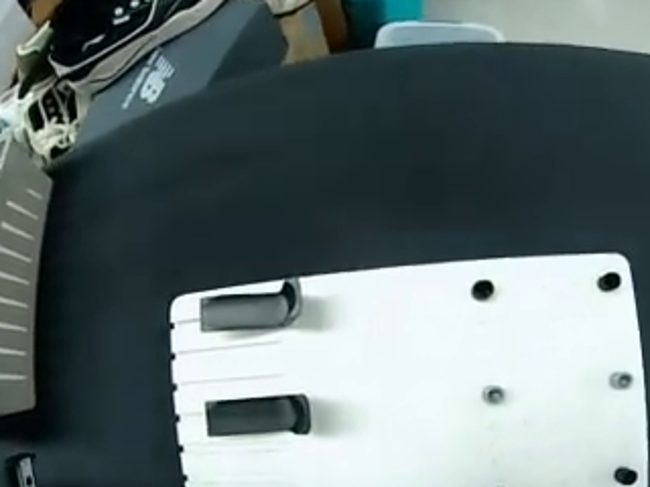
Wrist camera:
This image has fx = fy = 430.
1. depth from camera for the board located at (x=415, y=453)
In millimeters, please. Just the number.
214
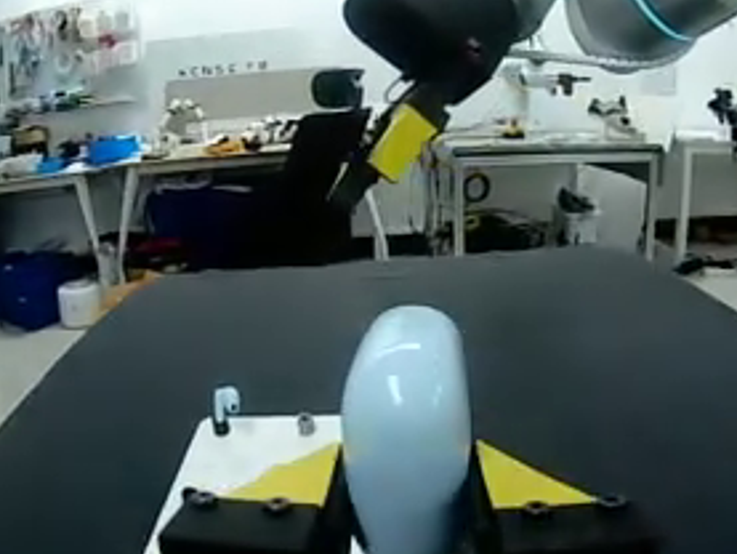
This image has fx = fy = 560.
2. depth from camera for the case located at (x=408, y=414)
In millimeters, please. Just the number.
92
